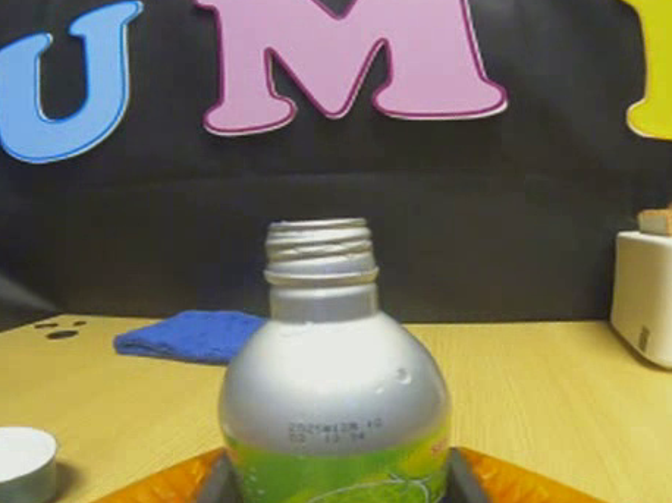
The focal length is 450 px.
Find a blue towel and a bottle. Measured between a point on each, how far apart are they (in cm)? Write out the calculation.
Blue towel: pixel (203, 335), depth: about 53.4 cm
Bottle: pixel (333, 393), depth: about 10.6 cm
Gap in the image plane: about 16.7 cm
Depth gap = 53.4 - 10.6 = 42.8 cm
Straight-line distance = sqrt(gap in the image plane^2 + depth gap^2) = sqrt(16.7^2 + 42.8^2) = 45.9 cm
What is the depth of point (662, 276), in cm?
36.7
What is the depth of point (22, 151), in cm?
51.6
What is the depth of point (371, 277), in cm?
12.2
